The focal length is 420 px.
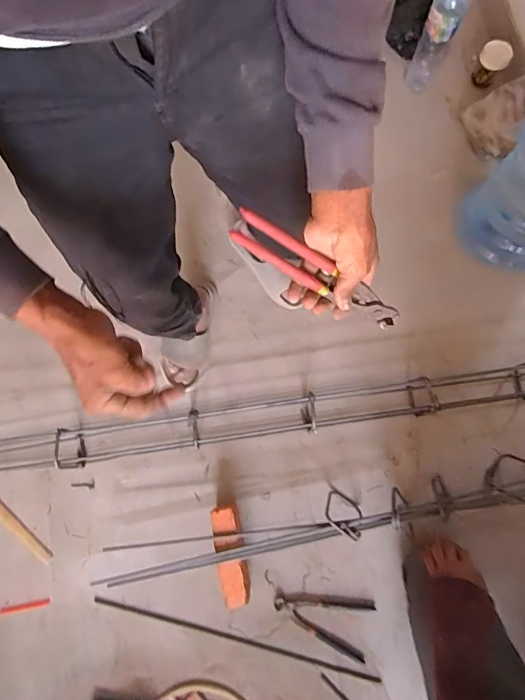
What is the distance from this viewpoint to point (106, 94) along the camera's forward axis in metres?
0.395

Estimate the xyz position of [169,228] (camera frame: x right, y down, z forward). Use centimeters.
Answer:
(-13.5, -17.5, 60.7)

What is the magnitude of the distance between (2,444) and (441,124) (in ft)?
4.714

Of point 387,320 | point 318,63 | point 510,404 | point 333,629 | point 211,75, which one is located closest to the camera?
point 318,63

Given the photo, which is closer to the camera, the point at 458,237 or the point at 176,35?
the point at 176,35

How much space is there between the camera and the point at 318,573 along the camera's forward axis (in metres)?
0.933

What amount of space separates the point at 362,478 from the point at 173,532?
0.443 meters

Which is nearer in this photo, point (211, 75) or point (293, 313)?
point (211, 75)

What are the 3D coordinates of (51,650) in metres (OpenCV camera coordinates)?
(-0.452, 0.641, 0.902)

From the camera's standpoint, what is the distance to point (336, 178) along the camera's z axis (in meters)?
0.390

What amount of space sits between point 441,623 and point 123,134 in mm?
866

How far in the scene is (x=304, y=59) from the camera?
0.346m

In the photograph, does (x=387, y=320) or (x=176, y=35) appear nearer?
(x=176, y=35)

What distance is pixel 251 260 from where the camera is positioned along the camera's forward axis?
1085mm

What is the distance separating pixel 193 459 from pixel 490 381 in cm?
74.3

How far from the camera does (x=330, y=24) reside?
330mm

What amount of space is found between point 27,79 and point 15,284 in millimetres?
178

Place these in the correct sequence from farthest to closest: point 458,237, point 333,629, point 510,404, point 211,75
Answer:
point 458,237 > point 510,404 > point 333,629 > point 211,75

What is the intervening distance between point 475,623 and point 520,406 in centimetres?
53.2

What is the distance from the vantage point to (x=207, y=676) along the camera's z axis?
0.874 meters

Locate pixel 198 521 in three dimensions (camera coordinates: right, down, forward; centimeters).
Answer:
(-14.3, 38.1, 94.2)

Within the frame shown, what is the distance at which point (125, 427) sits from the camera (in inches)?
39.55

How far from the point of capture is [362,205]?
0.398 meters
